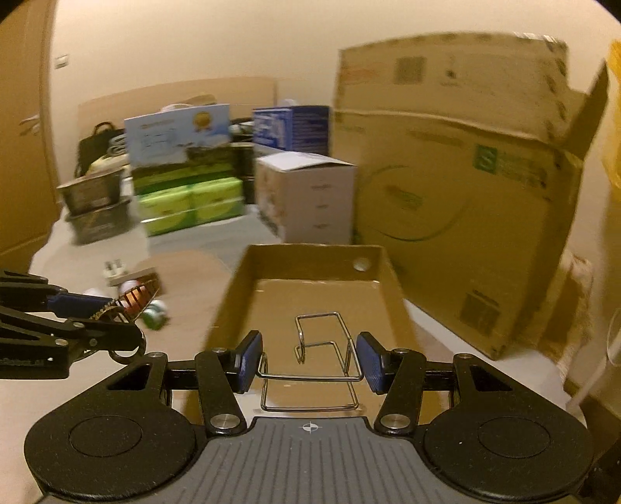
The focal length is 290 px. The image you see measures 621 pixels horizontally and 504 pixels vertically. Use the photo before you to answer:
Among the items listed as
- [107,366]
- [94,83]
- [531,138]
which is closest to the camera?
[531,138]

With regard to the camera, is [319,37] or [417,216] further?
[319,37]

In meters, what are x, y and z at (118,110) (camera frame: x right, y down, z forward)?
(-1.104, -0.920, 1.238)

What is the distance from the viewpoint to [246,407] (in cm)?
26.9

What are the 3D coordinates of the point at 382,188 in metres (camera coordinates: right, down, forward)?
(0.110, -0.121, 0.415)

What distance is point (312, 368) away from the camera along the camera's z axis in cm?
31.6

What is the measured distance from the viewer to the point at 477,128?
25.3 cm

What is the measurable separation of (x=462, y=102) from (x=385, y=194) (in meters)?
0.184

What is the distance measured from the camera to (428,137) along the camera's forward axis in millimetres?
314

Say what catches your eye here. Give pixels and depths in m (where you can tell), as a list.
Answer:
- white plug (113, 271)
- bent wire metal rack (313, 378)
- small green-capped bottle (155, 314): 0.356 m
- clip (132, 299): 0.371 m

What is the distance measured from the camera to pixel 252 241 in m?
0.600

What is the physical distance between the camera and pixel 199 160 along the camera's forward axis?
2.156 feet

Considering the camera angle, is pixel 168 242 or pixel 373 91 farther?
pixel 168 242

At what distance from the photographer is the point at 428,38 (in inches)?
10.49

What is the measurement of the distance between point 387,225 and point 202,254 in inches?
13.88

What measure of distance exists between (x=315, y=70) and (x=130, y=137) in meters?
1.712

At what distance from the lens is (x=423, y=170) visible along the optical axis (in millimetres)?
338

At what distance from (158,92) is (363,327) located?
1.755 m
